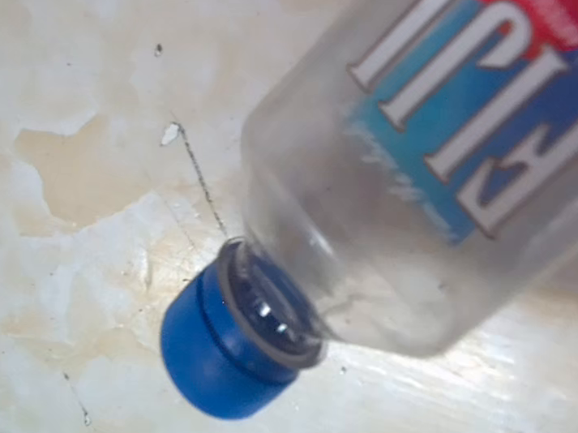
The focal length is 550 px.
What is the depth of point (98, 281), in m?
0.162
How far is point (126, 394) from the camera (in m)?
0.167
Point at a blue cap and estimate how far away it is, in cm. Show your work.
Pixel: (229, 353)
Opposite edges: (191, 281), (281, 392)
Span in pixels = sqrt((281 - 191)^2 + (392 - 281)^2) = 143 px
True span: about 2.8 cm
Distance from the camera = focal length * true span / span in pixels = 550 * 2.8 / 143 = 10.8 cm
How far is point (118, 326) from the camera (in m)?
0.163
